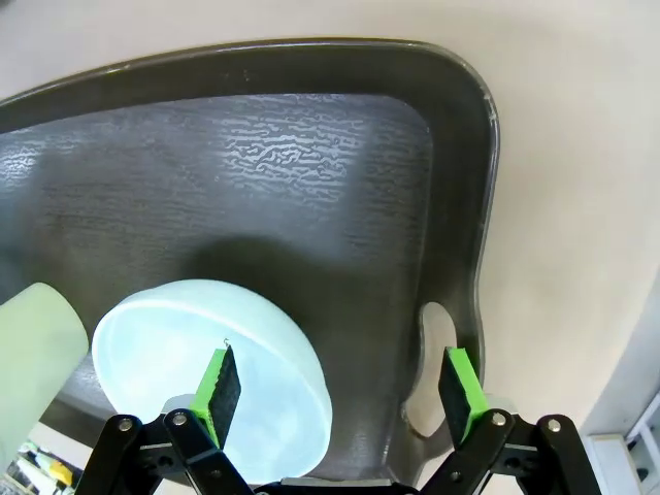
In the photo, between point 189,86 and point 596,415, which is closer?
point 189,86

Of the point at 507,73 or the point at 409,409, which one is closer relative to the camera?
the point at 507,73

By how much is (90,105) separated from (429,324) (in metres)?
0.192

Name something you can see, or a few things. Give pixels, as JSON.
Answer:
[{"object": "light blue bowl", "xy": [197, 362]}]

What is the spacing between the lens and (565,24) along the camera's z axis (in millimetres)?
108

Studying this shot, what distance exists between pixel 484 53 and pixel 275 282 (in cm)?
13.5

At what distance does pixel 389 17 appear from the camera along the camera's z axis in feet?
0.390

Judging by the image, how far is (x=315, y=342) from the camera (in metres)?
0.187

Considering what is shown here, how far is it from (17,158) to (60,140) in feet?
0.156

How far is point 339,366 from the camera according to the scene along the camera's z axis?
0.192 m

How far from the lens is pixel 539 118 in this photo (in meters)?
0.128

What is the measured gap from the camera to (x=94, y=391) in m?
0.246

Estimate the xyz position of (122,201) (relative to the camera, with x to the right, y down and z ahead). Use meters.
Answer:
(-0.108, -0.027, 0.168)

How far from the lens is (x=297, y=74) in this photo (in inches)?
4.90

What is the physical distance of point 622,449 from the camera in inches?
49.97

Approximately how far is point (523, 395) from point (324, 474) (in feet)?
0.488

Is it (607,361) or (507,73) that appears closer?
(507,73)

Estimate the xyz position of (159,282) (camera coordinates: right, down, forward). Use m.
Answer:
(-0.094, 0.014, 0.186)
